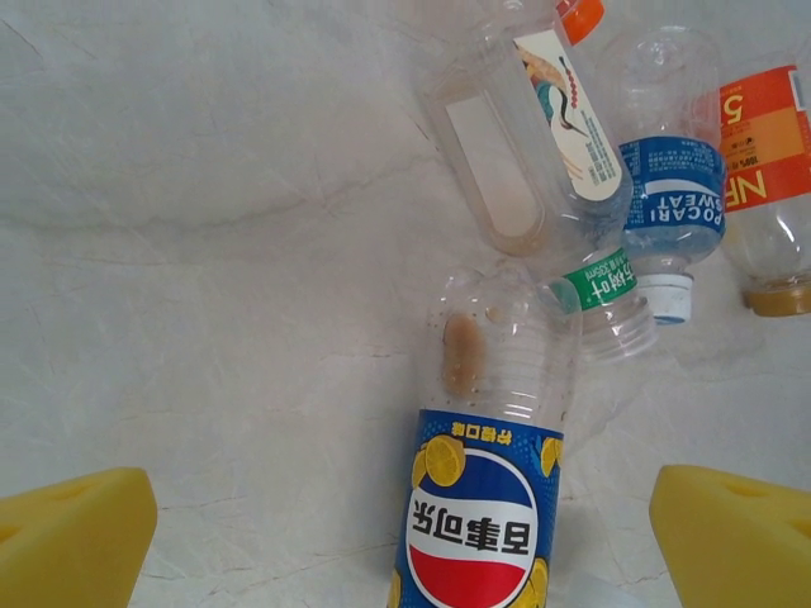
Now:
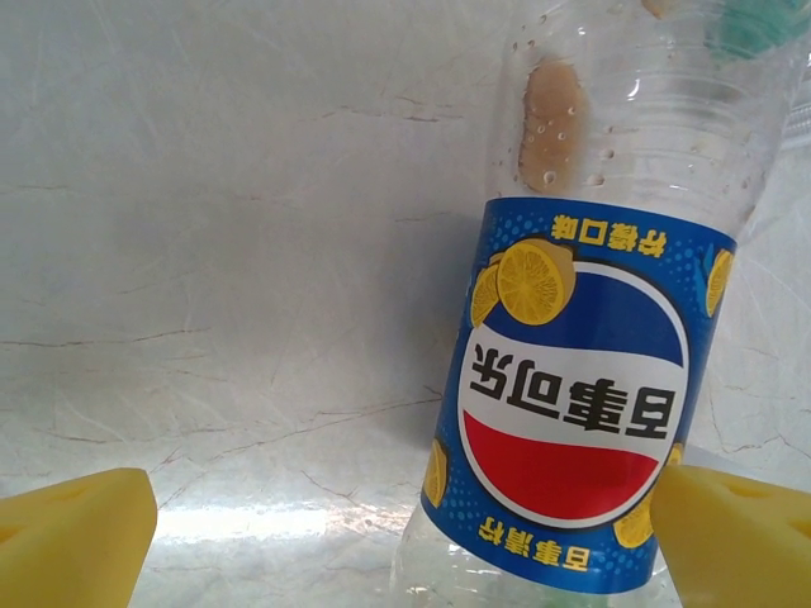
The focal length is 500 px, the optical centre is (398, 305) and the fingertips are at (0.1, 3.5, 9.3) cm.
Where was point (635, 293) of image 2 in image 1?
[497, 465]
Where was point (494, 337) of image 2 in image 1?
[424, 495]
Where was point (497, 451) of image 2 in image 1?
[428, 568]
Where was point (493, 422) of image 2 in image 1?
[426, 549]
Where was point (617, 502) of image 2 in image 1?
[502, 597]
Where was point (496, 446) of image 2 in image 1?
[428, 565]
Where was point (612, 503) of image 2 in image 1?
[499, 598]
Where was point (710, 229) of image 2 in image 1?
[536, 428]
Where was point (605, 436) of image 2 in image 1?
[489, 553]
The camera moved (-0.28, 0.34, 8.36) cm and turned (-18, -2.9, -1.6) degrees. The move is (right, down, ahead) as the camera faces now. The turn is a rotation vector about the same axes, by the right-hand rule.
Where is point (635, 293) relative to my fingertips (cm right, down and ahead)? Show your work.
Match in image 1: (497, 465)
Lens distortion: small
With the camera's turn undone = (497, 465) rotated by (18, 2.9, 1.6) degrees = (516, 306)
Parallax in x = 516 - 635 = -119 px
Pixels from centre = 516 - 398 = 118 px
Depth = (focal length · move right - pixels from centre · move ahead) / parallax = (500 · (-0.28) - 118 · 8.36) / (-119) = (-140 - 986.48) / (-119) = -1126.48 / (-119) = 9.5 cm
Right of the camera = (x - centre x) · depth / focal length = (635 - 398) · 9.5 / 500 = 4.5 cm
Down from the camera = (y - centre y) · depth / focal length = (293 - 305) · 9.5 / 500 = -0.2 cm
From the fingertips = (right, down, depth) - fingertips = (4.5, -0.2, 9.5) - (0.1, 3.5, 9.3) = (4.4, -3.7, 0.2) cm
If I closed now, would that point be between the fingertips? no
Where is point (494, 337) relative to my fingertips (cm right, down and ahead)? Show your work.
Match in image 1: (424, 495)
Lens distortion: small
With the camera's turn undone = (424, 495) rotated by (18, 2.9, 1.6) degrees = (444, 331)
Parallax in x = 444 - 494 = -50 px
Pixels from centre = 444 - 398 = 46 px
Depth = (focal length · move right - pixels from centre · move ahead) / parallax = (500 · (-0.28) - 46 · 8.36) / (-50) = (-140 - 384.56) / (-50) = -524.56 / (-50) = 10.5 cm
Right of the camera = (x - centre x) · depth / focal length = (494 - 398) · 10.5 / 500 = 2.0 cm
Down from the camera = (y - centre y) · depth / focal length = (337 - 305) · 10.5 / 500 = 0.7 cm
From the fingertips = (right, down, depth) - fingertips = (2.0, 0.7, 10.5) - (0.1, 3.5, 9.3) = (1.9, -2.8, 1.2) cm
If I closed now, would that point be between the fingertips? no
